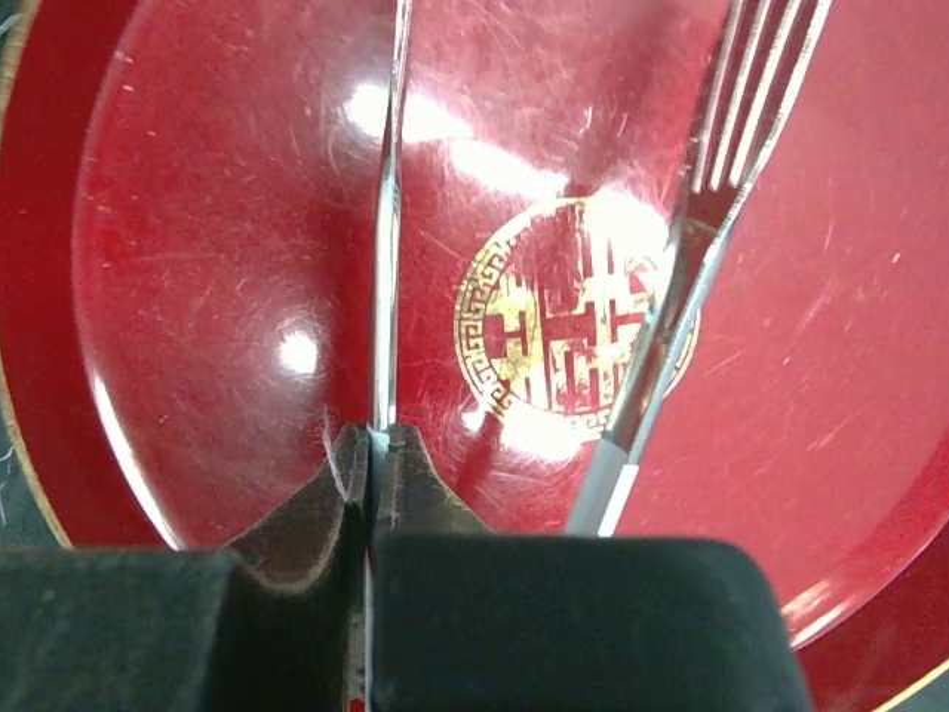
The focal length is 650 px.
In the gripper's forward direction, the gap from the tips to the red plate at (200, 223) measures 5.8 cm.
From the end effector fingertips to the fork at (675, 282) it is 9.6 cm.
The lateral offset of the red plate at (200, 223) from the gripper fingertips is 4.9 cm left.
